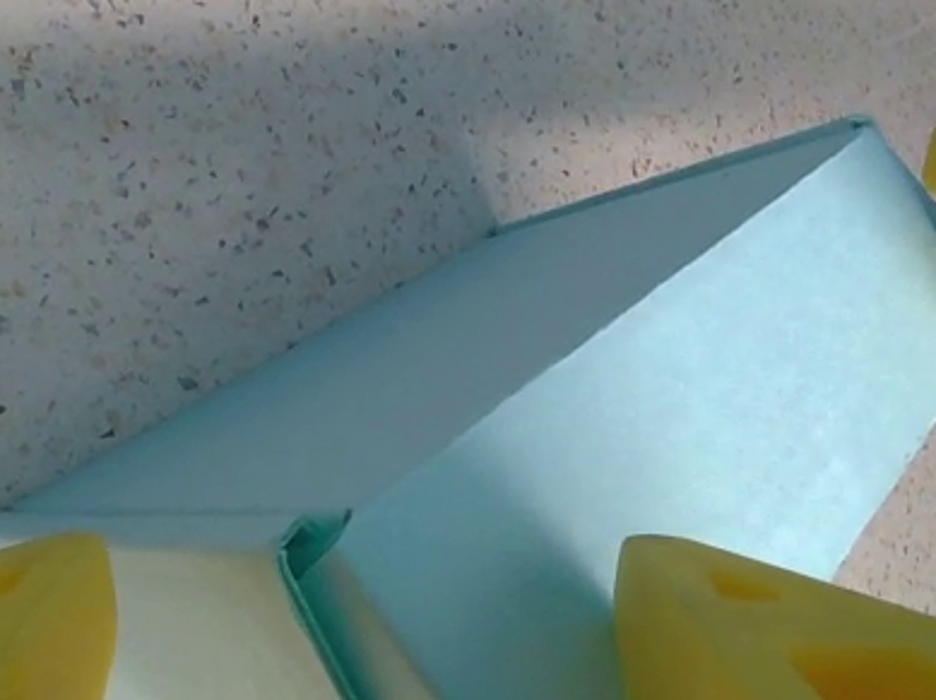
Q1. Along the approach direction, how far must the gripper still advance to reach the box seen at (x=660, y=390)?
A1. 2.9 centimetres

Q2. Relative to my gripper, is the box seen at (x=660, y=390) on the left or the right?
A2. right

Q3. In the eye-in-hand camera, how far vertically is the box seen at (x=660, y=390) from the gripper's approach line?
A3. 0.3 centimetres up

